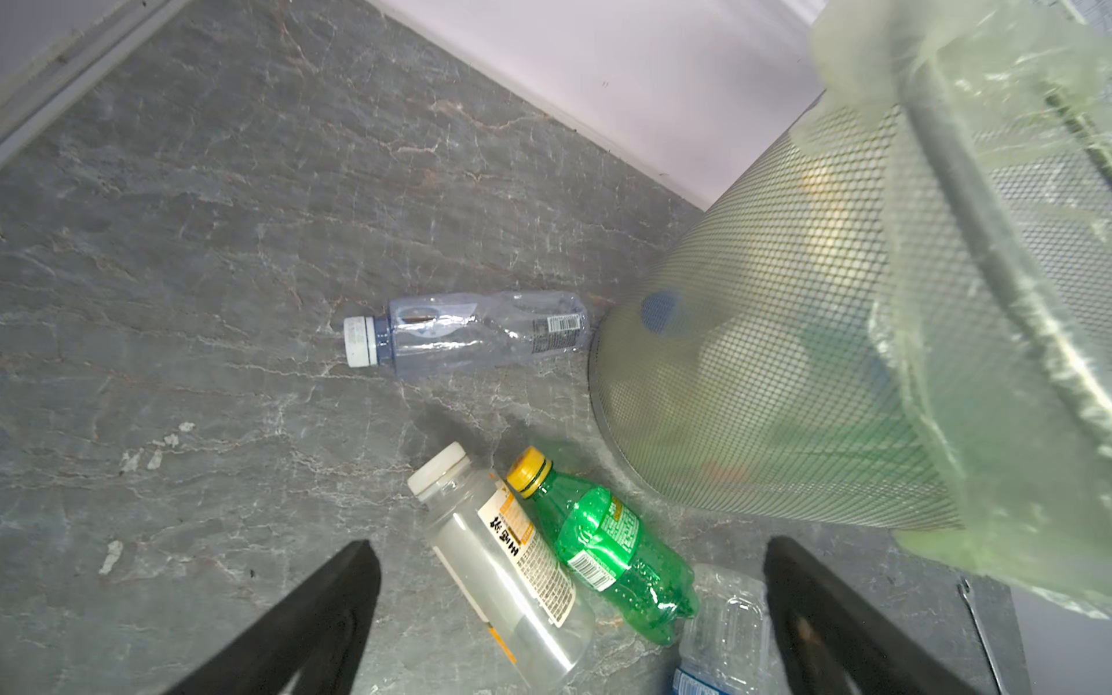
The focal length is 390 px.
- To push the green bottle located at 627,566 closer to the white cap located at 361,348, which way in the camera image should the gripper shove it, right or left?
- left
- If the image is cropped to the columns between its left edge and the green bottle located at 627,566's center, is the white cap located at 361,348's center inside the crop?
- yes
